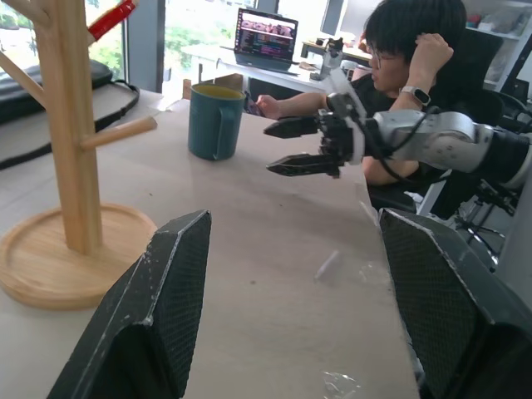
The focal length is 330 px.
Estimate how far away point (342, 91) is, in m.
0.38
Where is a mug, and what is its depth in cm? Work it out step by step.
Location: (217, 105)
Opposite edges: (189, 118), (239, 127)
Size in the image = √((239 - 189)² + (127 - 118)²) = 51 px
Real size ≈ 7.0 cm
Depth = focal length · real size / size in the image = 330 · 7.0 / 51 = 45.3 cm
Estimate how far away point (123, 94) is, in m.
0.63
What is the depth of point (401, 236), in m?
0.09
